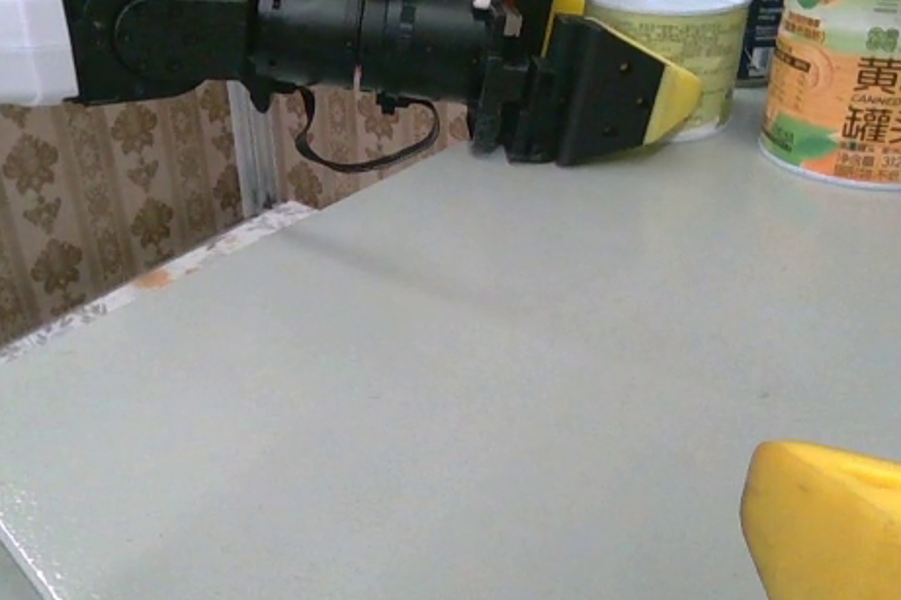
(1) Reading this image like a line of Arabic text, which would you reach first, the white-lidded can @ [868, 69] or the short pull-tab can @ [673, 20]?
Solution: the white-lidded can
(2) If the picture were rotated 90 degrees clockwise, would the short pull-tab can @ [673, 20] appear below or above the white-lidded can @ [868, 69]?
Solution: above
